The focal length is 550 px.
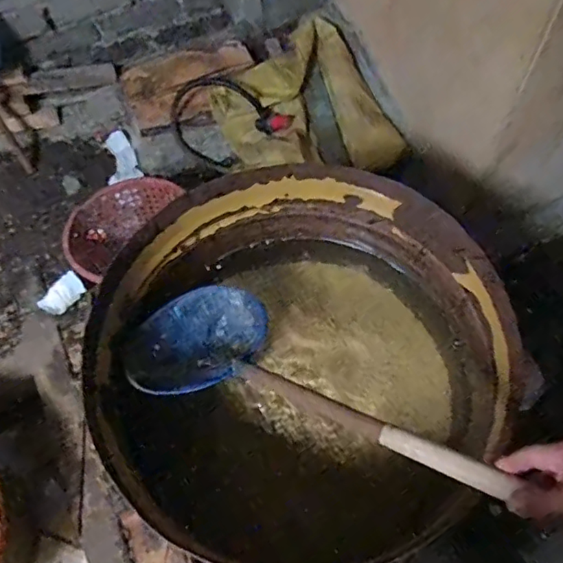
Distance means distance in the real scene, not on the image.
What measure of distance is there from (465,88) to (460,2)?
20.7 centimetres

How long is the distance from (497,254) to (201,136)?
926mm

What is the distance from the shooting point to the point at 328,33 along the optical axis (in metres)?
1.638

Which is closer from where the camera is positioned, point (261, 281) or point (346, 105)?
point (261, 281)

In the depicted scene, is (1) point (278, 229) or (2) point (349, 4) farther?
(2) point (349, 4)

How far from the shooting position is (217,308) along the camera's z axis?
0.954 meters

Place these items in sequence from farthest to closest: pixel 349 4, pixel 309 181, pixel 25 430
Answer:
pixel 349 4 → pixel 25 430 → pixel 309 181

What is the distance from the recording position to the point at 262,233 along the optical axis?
3.469 ft

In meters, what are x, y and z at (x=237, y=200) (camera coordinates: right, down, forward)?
(-0.073, -0.137, 0.929)

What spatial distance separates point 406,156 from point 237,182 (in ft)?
2.702

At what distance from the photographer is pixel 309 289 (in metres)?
1.097

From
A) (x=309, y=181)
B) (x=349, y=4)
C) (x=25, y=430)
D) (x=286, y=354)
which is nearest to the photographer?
(x=309, y=181)

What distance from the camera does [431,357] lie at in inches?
41.61

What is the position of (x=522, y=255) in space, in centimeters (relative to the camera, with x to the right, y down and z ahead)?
(68.0, -7.3, 155.5)

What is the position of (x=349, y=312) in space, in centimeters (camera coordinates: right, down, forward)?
(13.5, 6.0, 109.0)

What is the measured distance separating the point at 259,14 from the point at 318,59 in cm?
23.9

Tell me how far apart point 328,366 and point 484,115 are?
719mm

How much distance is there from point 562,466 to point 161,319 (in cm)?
63.1

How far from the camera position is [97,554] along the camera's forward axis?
3.893 feet

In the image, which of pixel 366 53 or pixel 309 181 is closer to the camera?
pixel 309 181

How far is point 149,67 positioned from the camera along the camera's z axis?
5.385 feet

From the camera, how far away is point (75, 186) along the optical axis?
5.461ft

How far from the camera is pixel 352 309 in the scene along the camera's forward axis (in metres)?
1.093
